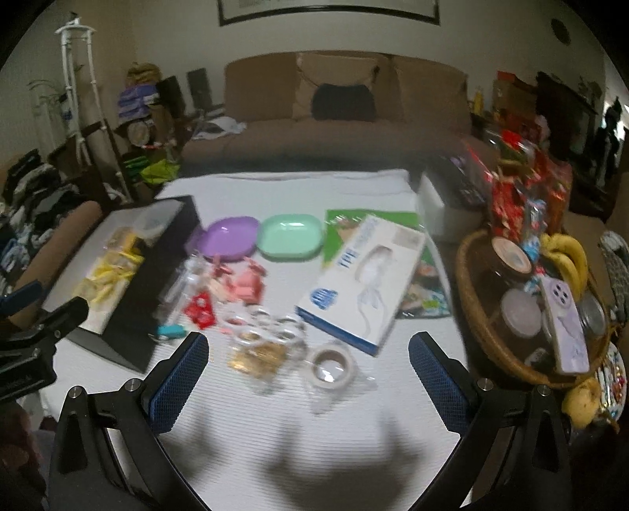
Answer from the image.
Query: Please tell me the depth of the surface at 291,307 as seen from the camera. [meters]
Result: Approximately 0.374 m.
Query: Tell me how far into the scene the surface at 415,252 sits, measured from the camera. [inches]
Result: Approximately 15.6 in.
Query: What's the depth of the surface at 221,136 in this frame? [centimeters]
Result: Approximately 114.6 cm.
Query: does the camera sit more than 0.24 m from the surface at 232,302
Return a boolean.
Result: True
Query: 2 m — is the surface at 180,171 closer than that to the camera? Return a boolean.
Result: True
